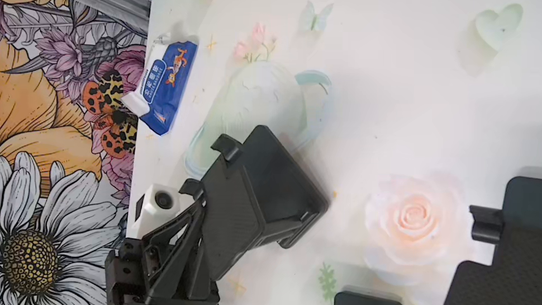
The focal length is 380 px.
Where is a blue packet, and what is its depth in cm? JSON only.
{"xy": [156, 97], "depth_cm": 58.2}
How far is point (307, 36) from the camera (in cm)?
42.9
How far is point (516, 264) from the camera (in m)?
0.198
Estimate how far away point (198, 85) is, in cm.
56.3
